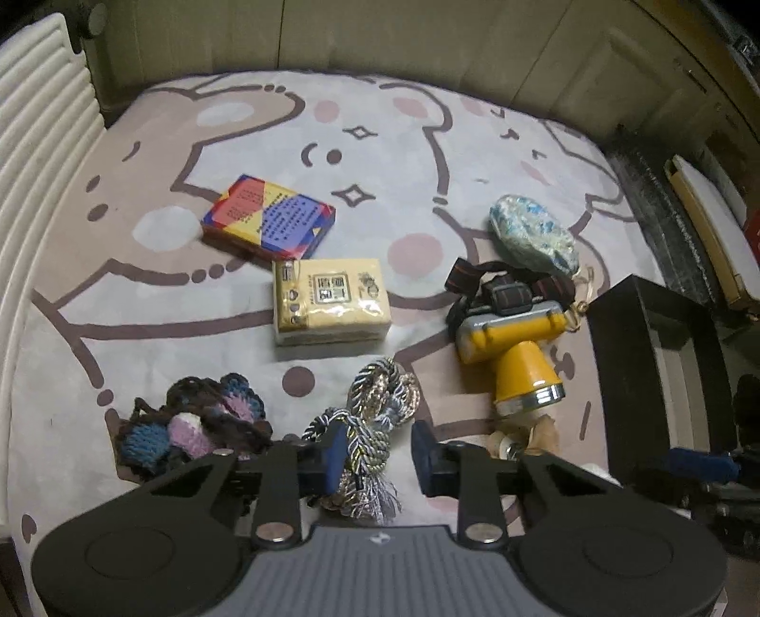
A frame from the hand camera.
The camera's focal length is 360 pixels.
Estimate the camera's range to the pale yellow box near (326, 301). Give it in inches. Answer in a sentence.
The pale yellow box near (326, 301) lies at roughly 9.3 inches from the camera.

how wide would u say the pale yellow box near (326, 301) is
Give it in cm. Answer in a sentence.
The real width of the pale yellow box near (326, 301) is roughly 7.7 centimetres.

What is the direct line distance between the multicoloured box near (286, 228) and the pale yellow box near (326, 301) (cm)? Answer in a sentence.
A straight line from the multicoloured box near (286, 228) to the pale yellow box near (326, 301) would be 8.0 centimetres long.

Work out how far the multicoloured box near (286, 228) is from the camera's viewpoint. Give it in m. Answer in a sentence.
The camera sees the multicoloured box near (286, 228) at a depth of 0.263 metres.

